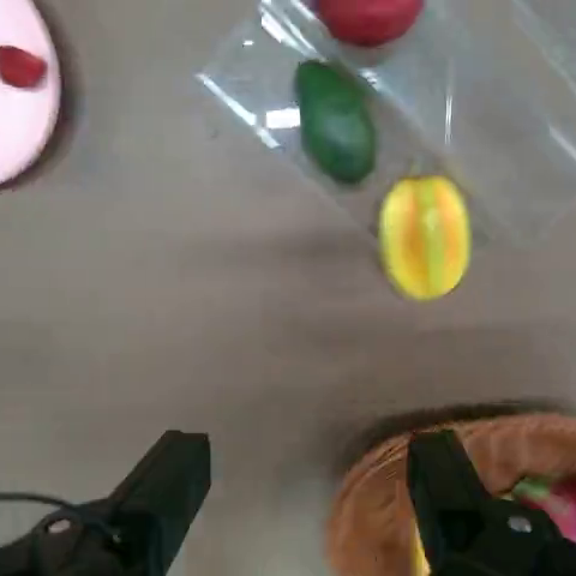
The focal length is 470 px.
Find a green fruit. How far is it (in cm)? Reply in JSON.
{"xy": [336, 126], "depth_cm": 34.2}
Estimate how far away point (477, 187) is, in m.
0.444
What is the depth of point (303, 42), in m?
0.399
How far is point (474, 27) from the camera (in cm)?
40.5
